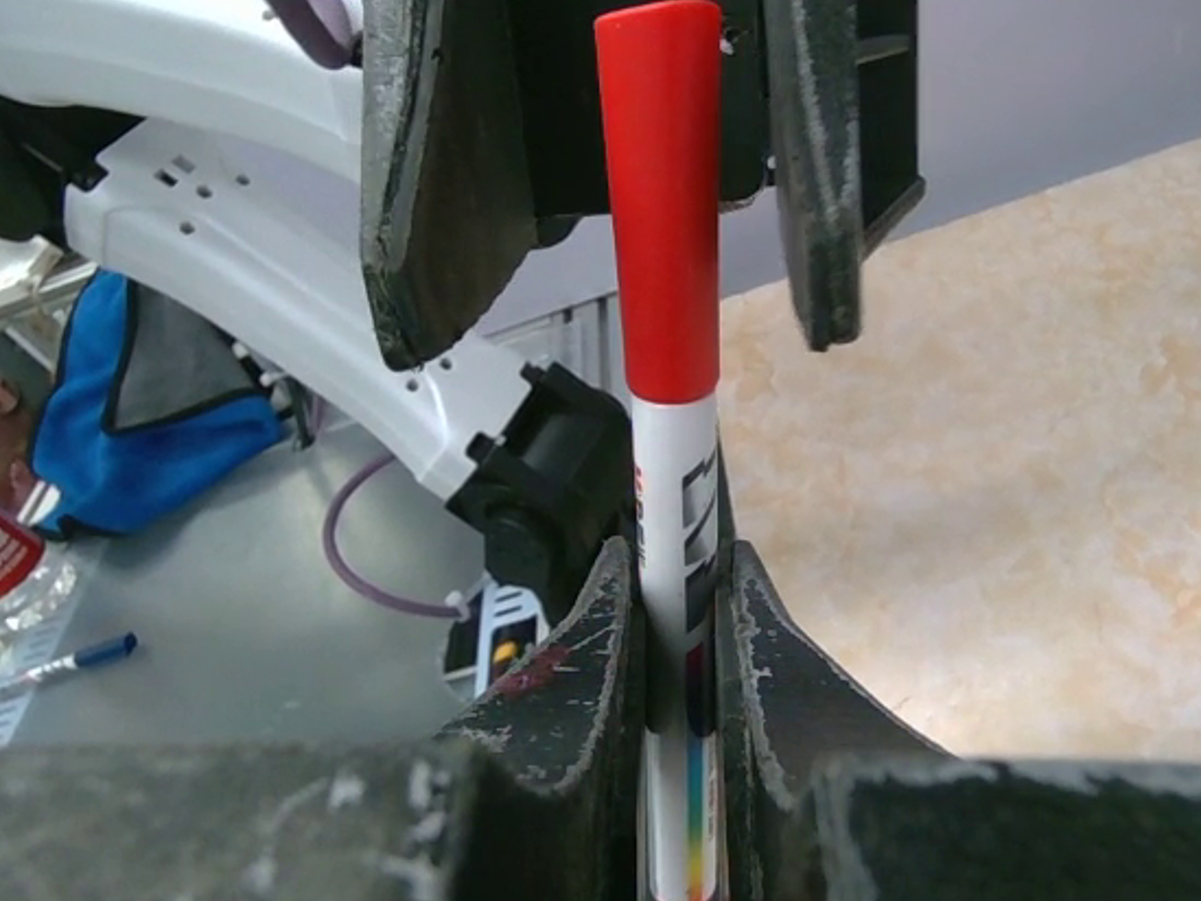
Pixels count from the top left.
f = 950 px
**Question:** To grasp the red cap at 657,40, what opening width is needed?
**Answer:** ~1.1 cm

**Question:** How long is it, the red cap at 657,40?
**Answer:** ~4.1 cm

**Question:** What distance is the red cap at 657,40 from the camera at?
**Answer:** ~8.9 cm

